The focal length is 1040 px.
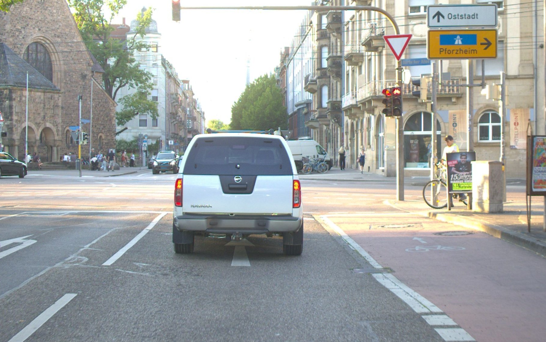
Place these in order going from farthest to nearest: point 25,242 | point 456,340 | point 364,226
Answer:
point 364,226 → point 25,242 → point 456,340

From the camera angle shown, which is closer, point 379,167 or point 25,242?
point 25,242

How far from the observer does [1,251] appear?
15667 millimetres

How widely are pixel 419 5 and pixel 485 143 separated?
8917 millimetres

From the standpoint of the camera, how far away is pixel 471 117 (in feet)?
193

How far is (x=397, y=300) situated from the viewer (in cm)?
1059

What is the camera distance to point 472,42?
22.3m

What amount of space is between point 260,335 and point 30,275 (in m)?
4.87

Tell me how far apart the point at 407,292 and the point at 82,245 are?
6.78m

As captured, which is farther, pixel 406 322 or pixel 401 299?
pixel 401 299

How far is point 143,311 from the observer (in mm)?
9645

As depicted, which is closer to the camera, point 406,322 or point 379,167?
point 406,322

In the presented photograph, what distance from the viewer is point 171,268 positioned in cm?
1347

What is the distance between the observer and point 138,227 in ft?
64.8

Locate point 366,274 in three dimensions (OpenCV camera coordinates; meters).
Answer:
(1.19, 1.30, 13.20)

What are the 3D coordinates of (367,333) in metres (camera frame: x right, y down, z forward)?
(0.78, 1.34, 8.61)

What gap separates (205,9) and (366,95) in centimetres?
4019

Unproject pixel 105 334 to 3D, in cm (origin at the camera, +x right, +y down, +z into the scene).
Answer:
(-138, 134, 857)

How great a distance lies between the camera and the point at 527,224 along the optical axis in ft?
59.1

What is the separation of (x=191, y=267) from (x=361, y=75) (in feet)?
216

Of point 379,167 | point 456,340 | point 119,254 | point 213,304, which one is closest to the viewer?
point 456,340

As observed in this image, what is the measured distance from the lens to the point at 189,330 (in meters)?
8.66

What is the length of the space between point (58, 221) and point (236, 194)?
8.70 m
